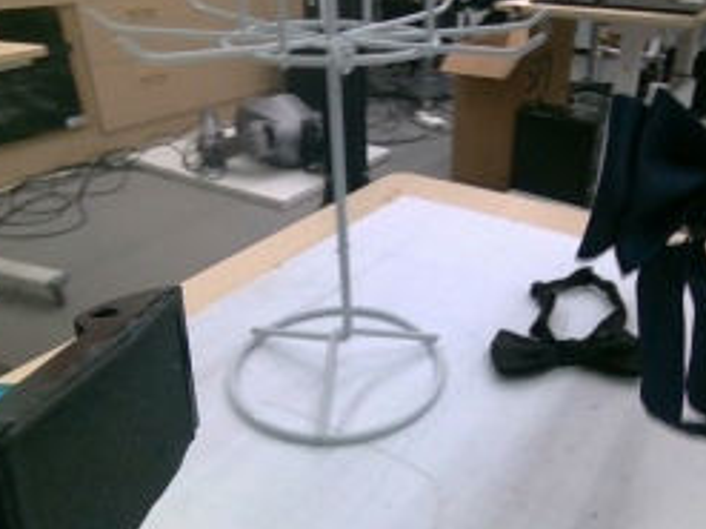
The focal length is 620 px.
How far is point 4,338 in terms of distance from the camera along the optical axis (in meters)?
1.62

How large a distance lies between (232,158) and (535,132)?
1203 millimetres

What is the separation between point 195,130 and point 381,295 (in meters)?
2.71

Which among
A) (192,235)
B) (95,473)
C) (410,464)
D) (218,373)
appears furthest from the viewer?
(192,235)

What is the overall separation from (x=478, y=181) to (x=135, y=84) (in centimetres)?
151.9

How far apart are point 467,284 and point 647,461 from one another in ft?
0.68

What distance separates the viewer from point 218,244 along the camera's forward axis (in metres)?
2.04

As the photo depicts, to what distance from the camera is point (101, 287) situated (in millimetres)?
1826

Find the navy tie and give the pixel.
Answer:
[678, 210]

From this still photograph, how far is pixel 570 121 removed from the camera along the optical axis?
2.03 m

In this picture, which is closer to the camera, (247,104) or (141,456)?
(141,456)

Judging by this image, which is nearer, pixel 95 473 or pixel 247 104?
pixel 95 473

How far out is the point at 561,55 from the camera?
228.4 centimetres

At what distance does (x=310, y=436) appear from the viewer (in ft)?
1.14

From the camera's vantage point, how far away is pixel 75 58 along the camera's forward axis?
8.449 ft

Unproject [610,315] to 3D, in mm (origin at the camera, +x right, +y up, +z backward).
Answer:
(184, -37, -425)

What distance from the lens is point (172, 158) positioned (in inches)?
103.76

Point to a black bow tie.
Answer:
(570, 347)

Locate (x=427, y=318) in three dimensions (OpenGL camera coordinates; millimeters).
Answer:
(55, -40, -453)
